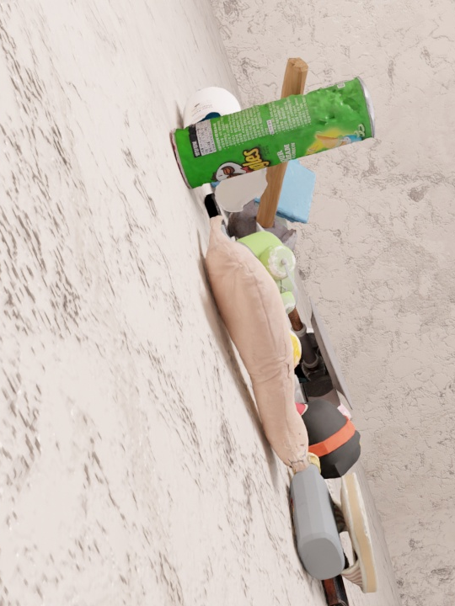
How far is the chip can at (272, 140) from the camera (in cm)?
87.3
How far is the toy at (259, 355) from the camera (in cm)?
84.0
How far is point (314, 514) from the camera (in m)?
0.887
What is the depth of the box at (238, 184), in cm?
96.4
